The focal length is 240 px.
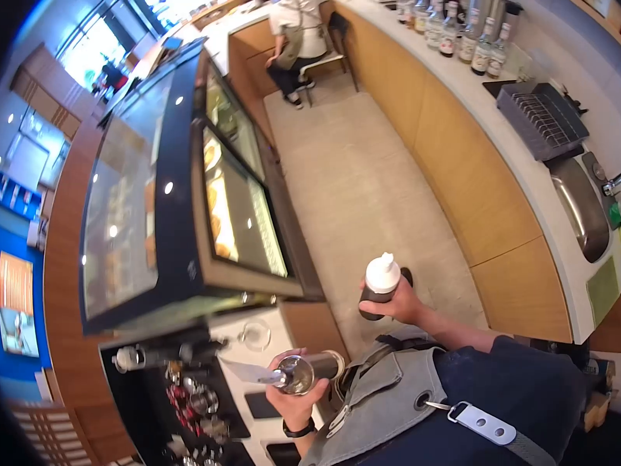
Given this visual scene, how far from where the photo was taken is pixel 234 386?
0.585 metres

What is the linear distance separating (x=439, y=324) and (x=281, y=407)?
323 millimetres

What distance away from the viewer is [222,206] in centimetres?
90.3

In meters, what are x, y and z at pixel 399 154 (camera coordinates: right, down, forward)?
(0.645, -0.578, 1.596)

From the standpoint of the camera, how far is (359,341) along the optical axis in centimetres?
139.6

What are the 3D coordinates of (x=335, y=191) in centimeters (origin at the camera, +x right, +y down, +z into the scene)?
(17.2, -28.8, 163.6)

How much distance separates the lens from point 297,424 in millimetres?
322

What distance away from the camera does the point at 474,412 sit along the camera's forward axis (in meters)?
0.133

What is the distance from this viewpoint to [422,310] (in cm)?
39.5

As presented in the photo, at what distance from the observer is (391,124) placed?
1.686 meters

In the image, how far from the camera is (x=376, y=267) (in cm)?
34.8

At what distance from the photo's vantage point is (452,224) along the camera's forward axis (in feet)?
4.212

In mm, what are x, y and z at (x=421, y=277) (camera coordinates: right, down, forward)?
(674, 274, 1335)

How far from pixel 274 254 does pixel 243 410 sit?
2.265 ft
